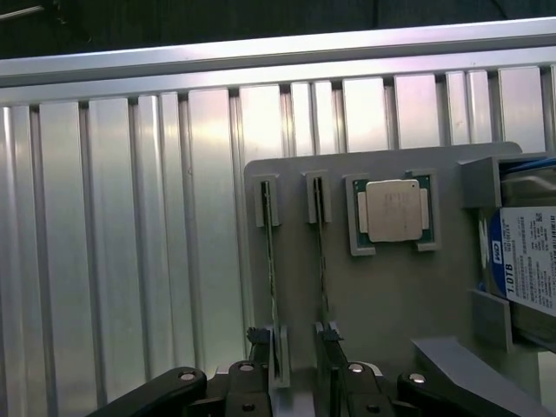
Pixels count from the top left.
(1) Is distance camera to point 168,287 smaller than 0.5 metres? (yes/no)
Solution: Yes.
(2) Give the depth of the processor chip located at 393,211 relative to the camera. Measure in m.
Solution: The processor chip located at 393,211 has a depth from the camera of 0.239 metres.
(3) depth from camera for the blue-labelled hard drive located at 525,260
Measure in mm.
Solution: Relative to the camera, the blue-labelled hard drive located at 525,260 sits at a depth of 199 millimetres.
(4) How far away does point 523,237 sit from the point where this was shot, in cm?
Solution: The camera sees point 523,237 at a depth of 19.9 centimetres.
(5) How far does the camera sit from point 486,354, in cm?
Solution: Seen from the camera, point 486,354 lies at a depth of 25.0 centimetres.
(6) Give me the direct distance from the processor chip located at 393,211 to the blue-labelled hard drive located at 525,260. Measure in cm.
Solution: From the processor chip located at 393,211 to the blue-labelled hard drive located at 525,260 it is 8.1 centimetres.
